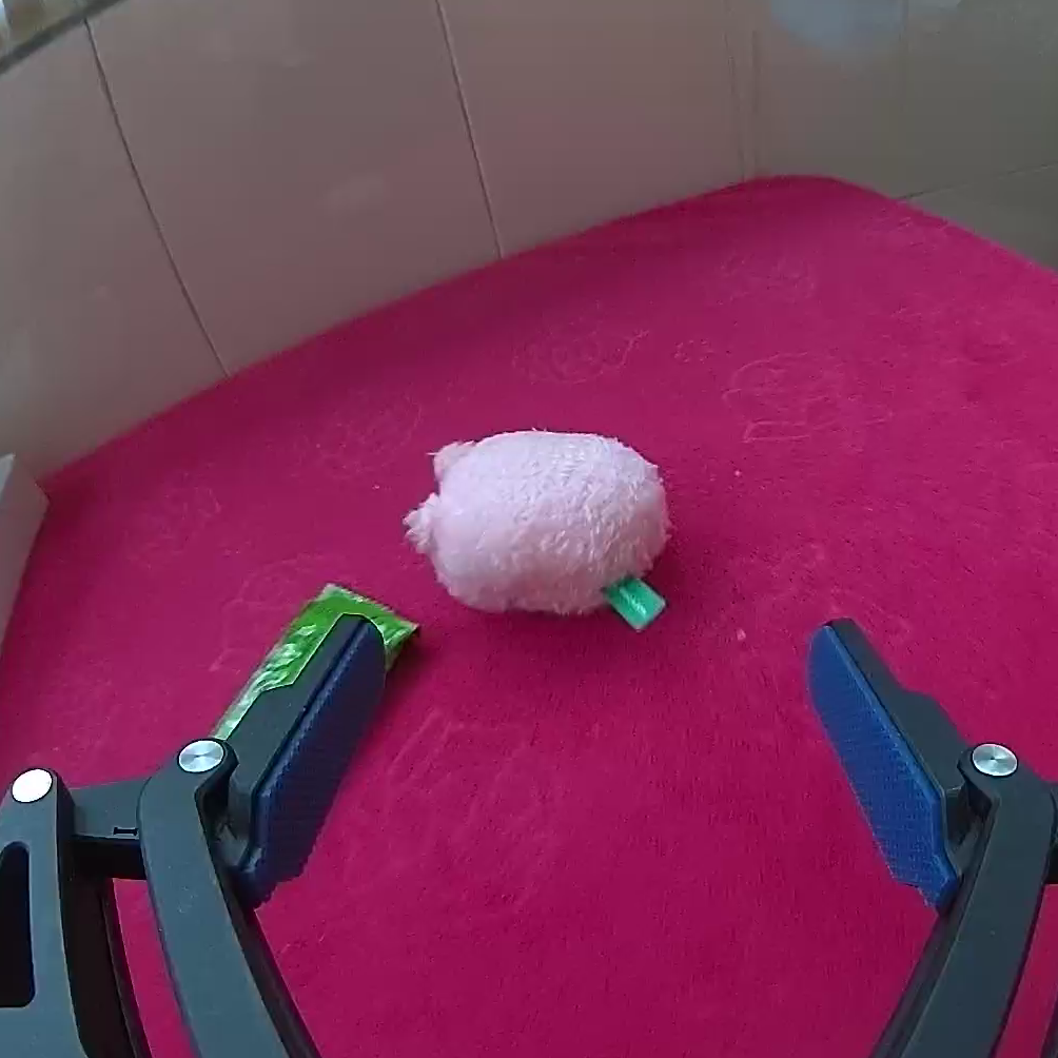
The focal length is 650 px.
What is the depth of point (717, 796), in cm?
15.3
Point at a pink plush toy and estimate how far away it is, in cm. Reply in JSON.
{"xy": [529, 522], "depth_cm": 18.1}
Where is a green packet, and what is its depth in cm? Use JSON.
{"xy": [330, 598], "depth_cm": 21.6}
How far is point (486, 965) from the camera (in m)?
0.126
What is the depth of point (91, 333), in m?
0.308
